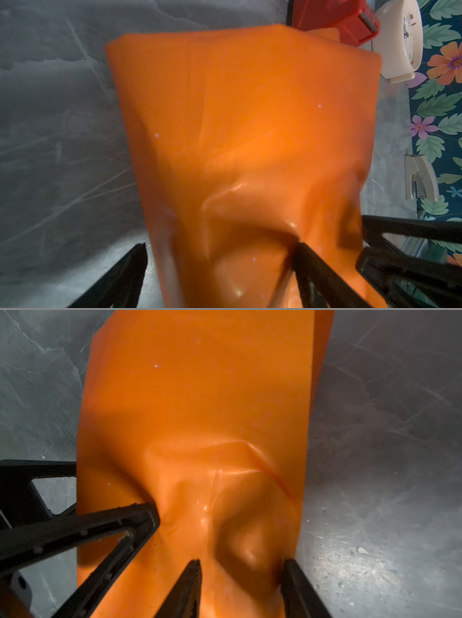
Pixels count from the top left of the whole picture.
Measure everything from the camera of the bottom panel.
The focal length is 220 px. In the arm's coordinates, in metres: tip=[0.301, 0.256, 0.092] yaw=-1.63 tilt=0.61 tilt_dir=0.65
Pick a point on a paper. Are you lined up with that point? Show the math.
Paper: pixel (200, 391)
Going straight down, the gripper lands at: (238, 570)
Error right in the image ~ -0.016 m
Error up in the image ~ 0.072 m
Image right, in the arm's axes = (cos(yaw), sin(yaw)) = (cos(-1.63), sin(-1.63)) = (-0.059, -0.998)
Image up, in the arm's axes = (-sin(yaw), cos(yaw)) = (0.998, -0.059)
Move = error right * image right + error up * image up = -0.016 * (-0.059, -0.998) + 0.072 * (0.998, -0.059) = (0.073, 0.012) m
Target = tip + move = (0.301, 0.256) + (0.073, 0.012) = (0.374, 0.268) m
Distance to move = sqrt(0.073**2 + 0.012**2) = 0.074 m
Lined up (within 0.02 m)? 0.074 >= 0.02, so no
